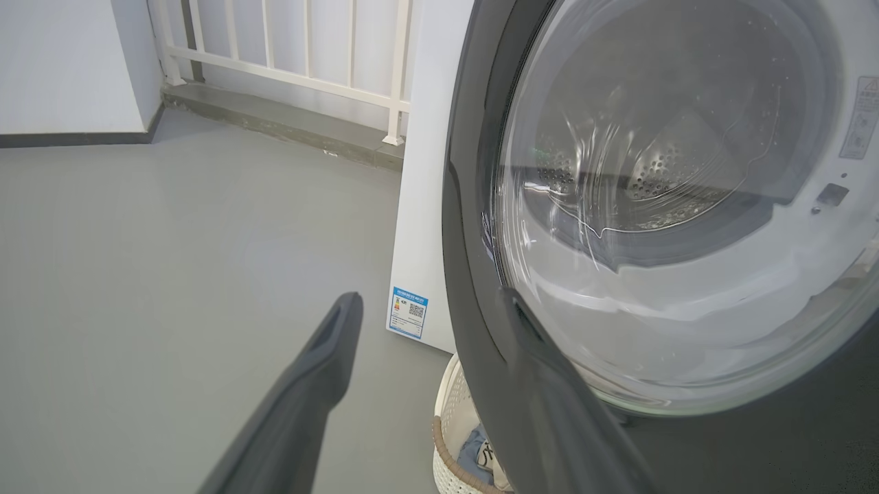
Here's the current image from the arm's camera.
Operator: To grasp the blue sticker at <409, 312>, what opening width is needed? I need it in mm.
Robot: The real-world width of the blue sticker at <409, 312> is close to 65 mm.
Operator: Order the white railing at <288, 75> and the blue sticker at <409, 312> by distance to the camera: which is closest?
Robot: Of the two, the white railing at <288, 75> and the blue sticker at <409, 312>, the one nearest the camera is the blue sticker.
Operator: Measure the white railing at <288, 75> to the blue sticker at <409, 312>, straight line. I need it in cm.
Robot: distance from the white railing at <288, 75> to the blue sticker at <409, 312> is roughly 105.8 cm
